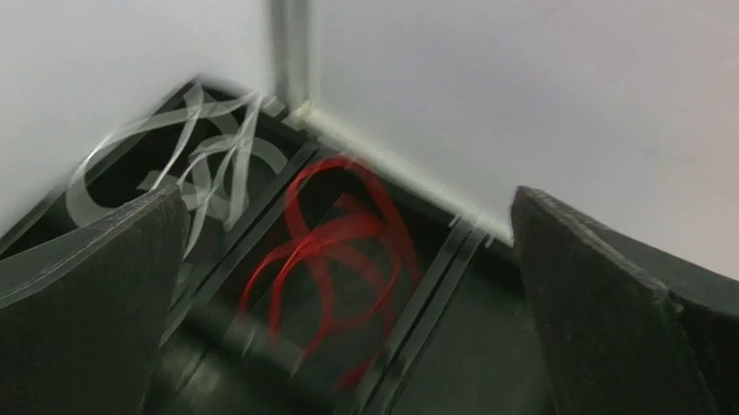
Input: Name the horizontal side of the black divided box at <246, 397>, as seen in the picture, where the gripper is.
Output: right
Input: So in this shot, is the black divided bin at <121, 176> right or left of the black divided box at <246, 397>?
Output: left
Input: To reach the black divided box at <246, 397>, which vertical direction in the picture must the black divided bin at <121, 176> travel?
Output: down
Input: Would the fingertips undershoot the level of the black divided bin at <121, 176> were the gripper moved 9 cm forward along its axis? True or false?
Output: true
